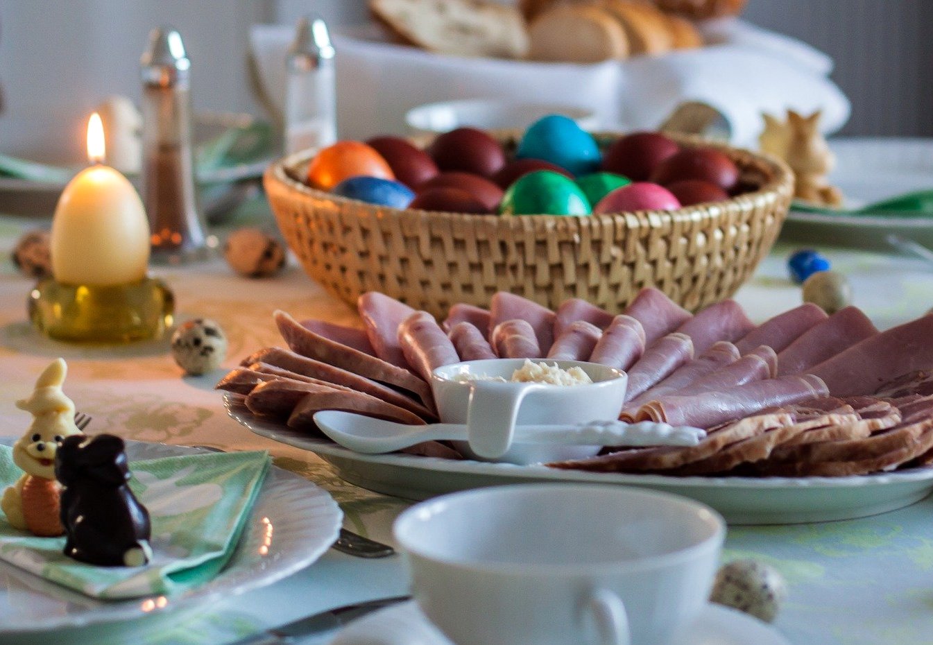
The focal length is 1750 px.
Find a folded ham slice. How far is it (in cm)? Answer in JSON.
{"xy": [732, 401], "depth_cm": 72.9}
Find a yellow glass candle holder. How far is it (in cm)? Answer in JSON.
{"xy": [103, 311], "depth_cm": 101.0}
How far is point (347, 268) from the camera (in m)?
1.016
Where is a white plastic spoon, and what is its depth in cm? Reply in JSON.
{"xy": [567, 435], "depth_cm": 68.2}
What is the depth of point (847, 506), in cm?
70.6
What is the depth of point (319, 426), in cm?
71.2
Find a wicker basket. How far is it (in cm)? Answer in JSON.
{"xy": [533, 245], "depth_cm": 95.5}
